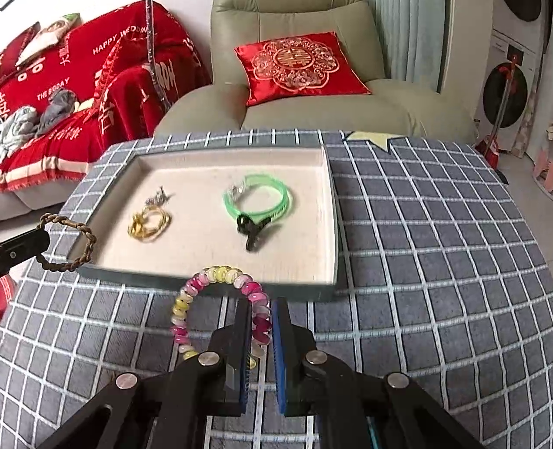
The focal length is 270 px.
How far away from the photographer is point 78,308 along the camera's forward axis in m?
0.231

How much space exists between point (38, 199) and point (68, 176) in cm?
36.1

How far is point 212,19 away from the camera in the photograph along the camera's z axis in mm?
951

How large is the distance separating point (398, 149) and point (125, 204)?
1.426 feet

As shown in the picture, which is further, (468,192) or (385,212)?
(468,192)

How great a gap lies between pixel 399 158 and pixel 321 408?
409 mm

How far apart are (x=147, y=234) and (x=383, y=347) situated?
0.276 meters

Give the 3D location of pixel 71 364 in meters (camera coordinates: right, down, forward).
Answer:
(-0.208, 0.142, 0.184)

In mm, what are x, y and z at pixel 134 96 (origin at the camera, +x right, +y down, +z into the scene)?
(-473, -447, 747)

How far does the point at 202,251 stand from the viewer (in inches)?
10.84

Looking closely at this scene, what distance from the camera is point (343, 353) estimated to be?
198mm

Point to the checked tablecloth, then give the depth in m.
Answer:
(441, 247), 0.265 m

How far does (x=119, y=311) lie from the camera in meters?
0.230

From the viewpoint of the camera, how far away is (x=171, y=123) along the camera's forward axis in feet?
2.194

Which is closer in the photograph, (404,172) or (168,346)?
(168,346)

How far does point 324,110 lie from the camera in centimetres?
70.7

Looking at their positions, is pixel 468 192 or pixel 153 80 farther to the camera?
pixel 153 80

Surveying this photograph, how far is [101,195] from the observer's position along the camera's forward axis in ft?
1.202
